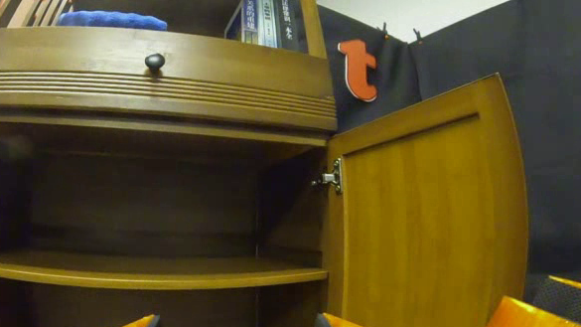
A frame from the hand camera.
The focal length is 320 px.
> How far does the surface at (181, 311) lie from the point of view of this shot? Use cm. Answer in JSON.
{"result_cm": 57.8}
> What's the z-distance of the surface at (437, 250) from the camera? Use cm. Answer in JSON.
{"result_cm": 27.0}
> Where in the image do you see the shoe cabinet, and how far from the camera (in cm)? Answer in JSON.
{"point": [146, 207], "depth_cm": 60.6}
